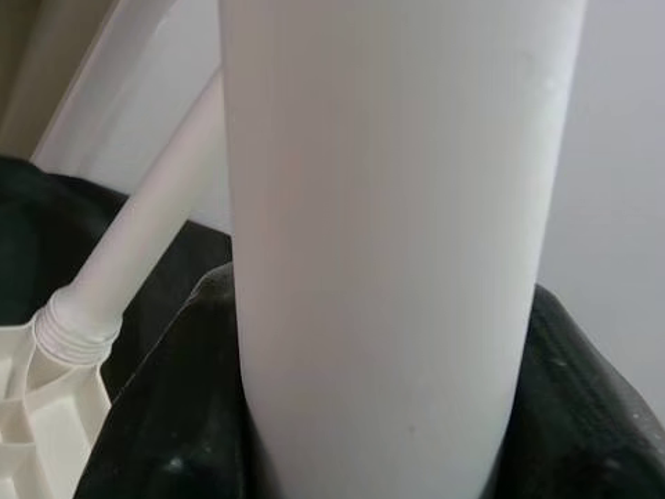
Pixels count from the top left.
Checking: how far is the point at (x=158, y=28) from the point at (x=415, y=443)?
(a) 214.8 cm (b) 22.5 cm (c) 101.3 cm (d) 47.8 cm
(d)
Checking: how far is the point at (x=190, y=361) from the point at (x=291, y=270)?
1.6 cm
Checking: how far is the point at (x=582, y=340) from the point at (x=544, y=355)?
0.6 cm
distance from camera to the point at (x=544, y=355)?
(a) 4.0 cm (b) 2.5 cm (c) 6.4 cm (d) 10.1 cm
(c)
Between the point at (x=158, y=28) and the point at (x=190, y=361), which is further from where the shot was taken?
(a) the point at (x=158, y=28) (b) the point at (x=190, y=361)
(a)
What is the depth value of the point at (x=415, y=443)?
(a) 5.8 cm (b) 11.9 cm
(a)
Quick one: how much further out is the point at (x=123, y=75) than the point at (x=582, y=340)?
(a) 42.2 cm (b) 25.8 cm
(a)
